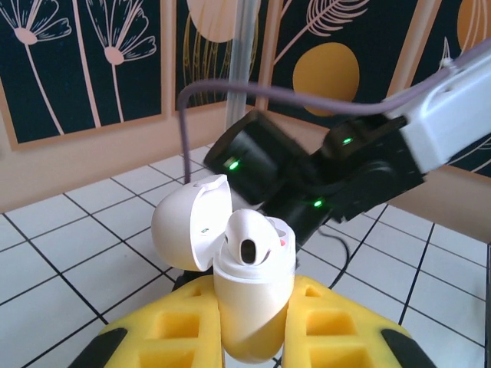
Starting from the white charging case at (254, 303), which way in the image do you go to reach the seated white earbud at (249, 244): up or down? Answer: up
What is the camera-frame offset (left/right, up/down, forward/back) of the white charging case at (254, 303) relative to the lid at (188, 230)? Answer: right by 2 cm, down by 2 cm and forward by 0 cm
